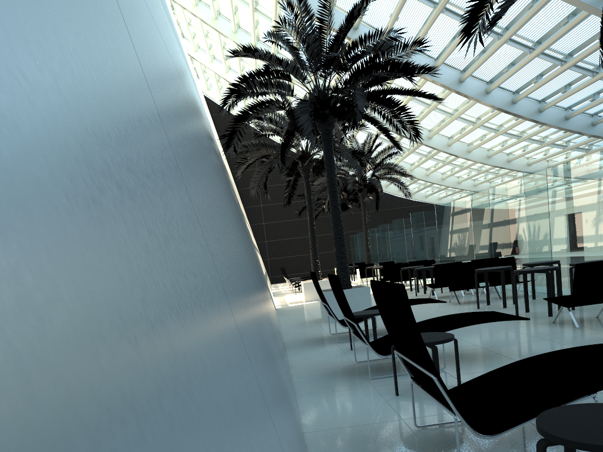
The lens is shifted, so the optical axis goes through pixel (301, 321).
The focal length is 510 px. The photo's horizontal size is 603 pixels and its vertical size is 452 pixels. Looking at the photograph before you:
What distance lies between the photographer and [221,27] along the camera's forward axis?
2182 centimetres

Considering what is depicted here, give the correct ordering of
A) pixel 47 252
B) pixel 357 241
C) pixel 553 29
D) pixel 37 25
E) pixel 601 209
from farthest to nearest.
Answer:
pixel 357 241 > pixel 553 29 > pixel 601 209 > pixel 37 25 > pixel 47 252

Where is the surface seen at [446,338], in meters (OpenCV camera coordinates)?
(1.29, 0.15, 4.55)

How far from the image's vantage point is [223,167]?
1126cm

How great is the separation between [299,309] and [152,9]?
1064cm

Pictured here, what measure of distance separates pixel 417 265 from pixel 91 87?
56.6 ft

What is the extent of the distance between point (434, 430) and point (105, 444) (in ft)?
11.8

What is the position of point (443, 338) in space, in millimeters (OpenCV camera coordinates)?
(1270, 149, 4603)

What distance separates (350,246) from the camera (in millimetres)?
35867

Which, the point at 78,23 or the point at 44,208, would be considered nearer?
the point at 44,208

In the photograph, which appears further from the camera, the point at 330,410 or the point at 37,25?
the point at 330,410

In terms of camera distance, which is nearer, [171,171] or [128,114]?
[128,114]

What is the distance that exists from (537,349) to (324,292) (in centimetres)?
537

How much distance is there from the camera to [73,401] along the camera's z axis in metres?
0.40

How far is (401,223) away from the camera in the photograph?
22035 millimetres

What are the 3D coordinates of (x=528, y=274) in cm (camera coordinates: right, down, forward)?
(532, -110, 1204)

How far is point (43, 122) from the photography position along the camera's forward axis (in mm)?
561

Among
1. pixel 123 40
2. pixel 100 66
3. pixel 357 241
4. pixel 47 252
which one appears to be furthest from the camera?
pixel 357 241

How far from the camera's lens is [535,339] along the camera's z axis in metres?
6.56

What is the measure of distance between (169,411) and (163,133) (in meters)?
1.33

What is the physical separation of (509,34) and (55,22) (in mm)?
15543

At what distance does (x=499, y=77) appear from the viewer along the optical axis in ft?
53.9

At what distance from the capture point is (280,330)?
31.2 feet
